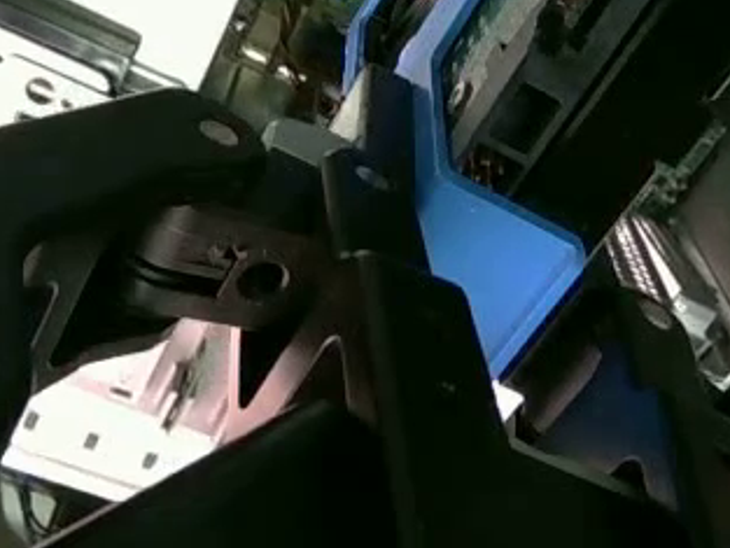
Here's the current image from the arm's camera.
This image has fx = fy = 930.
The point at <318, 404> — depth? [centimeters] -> 8.5
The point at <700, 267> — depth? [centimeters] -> 44.2
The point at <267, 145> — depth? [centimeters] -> 12.3
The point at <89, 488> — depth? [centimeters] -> 63.6
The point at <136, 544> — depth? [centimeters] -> 6.6
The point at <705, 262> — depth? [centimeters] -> 43.9
